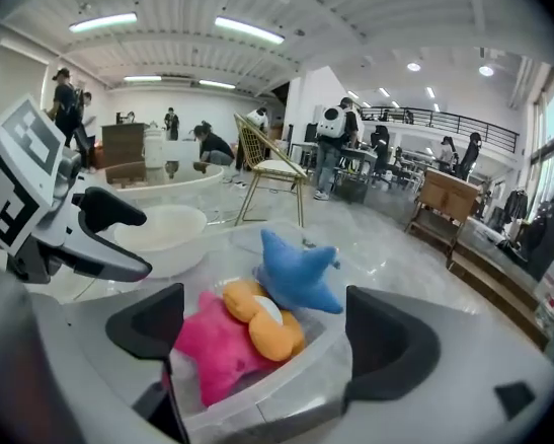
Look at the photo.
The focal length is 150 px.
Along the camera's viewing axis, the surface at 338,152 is 204 cm out.
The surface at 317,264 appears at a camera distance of 40 cm.
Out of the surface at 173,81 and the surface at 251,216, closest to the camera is the surface at 251,216.
